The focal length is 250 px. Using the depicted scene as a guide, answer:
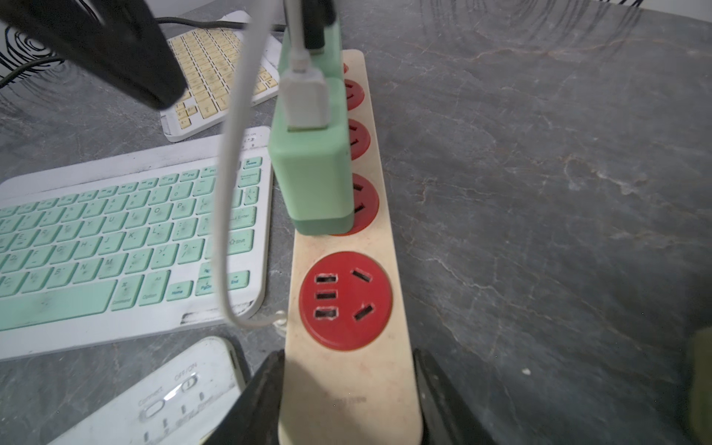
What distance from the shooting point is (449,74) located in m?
0.224

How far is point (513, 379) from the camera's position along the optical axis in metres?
0.102

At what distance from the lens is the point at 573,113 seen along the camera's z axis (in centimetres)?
17.8

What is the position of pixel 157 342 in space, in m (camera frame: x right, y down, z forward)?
(-0.099, 0.058, 0.129)

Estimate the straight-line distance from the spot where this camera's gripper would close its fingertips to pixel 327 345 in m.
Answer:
0.014

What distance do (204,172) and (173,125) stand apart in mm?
87

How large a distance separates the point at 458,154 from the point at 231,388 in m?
0.181

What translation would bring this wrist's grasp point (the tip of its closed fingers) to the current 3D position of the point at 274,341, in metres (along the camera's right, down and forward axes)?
(-0.037, 0.004, 0.026)

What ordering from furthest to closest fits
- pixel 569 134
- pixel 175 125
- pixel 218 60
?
1. pixel 218 60
2. pixel 175 125
3. pixel 569 134

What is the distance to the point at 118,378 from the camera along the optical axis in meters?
0.122

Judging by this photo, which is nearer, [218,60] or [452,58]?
[452,58]

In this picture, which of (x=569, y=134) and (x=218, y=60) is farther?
(x=218, y=60)

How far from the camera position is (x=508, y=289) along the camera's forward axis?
120 mm

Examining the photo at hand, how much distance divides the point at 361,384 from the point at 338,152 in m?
0.071

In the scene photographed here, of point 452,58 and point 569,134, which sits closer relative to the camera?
point 569,134

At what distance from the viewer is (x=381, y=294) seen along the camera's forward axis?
3.76 inches

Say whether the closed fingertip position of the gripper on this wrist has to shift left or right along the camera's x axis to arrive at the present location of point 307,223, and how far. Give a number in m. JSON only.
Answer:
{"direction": "left", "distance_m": 0.018}

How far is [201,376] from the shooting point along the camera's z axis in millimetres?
113

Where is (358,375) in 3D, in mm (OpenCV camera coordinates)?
(3, 48, 84)

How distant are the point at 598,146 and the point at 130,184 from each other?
0.333 m

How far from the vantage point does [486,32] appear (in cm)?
25.6

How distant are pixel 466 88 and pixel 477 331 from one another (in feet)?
0.606

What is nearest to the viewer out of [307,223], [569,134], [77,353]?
[307,223]

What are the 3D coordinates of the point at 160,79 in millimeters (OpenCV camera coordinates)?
(-52, -37, 69)

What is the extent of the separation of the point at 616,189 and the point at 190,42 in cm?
47.5

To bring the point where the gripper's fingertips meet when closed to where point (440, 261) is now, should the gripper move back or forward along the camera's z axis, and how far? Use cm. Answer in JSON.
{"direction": "forward", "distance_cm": 3.7}

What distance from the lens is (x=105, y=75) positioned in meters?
0.058
